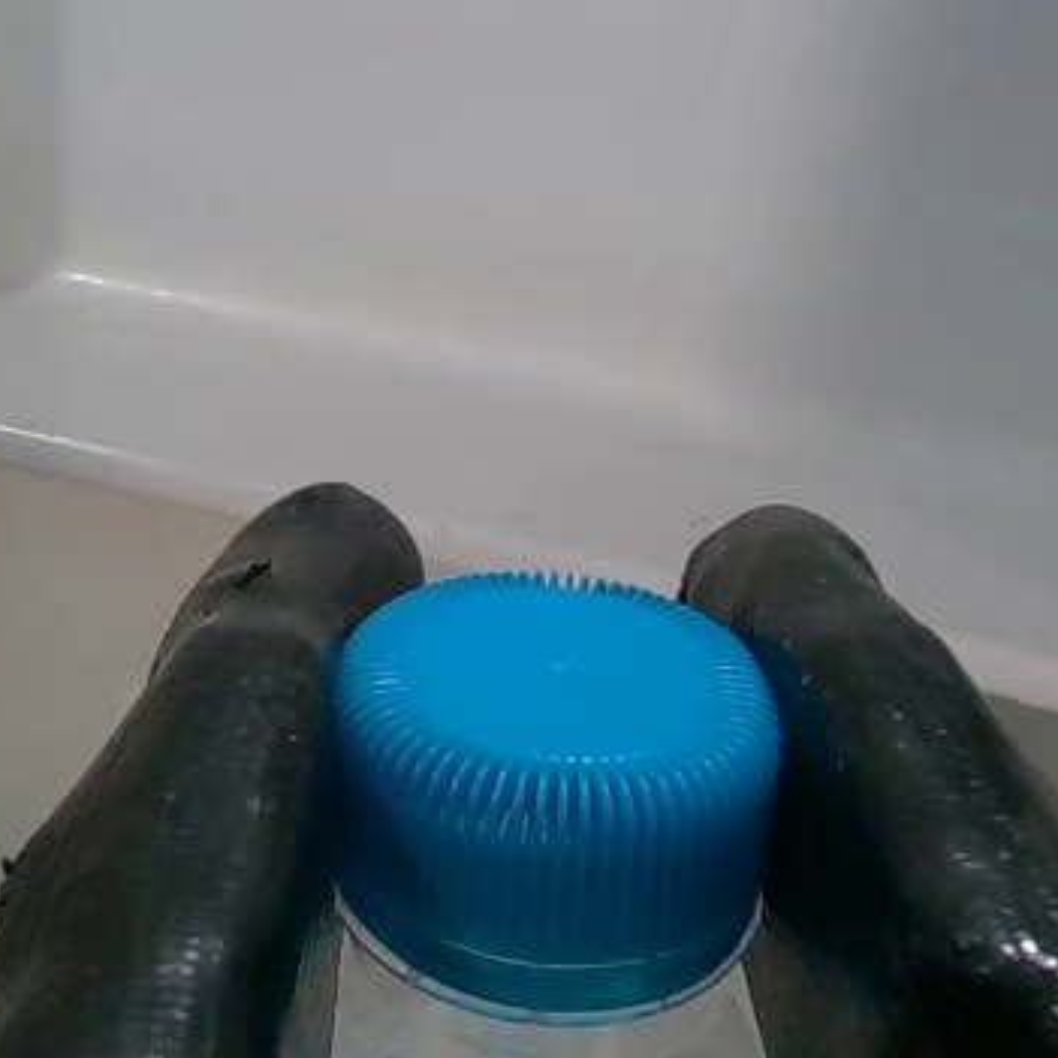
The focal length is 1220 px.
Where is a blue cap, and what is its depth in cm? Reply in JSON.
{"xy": [556, 743], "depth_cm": 7.0}
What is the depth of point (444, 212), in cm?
24.0
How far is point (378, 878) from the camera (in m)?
0.072
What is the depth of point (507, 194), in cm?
23.6
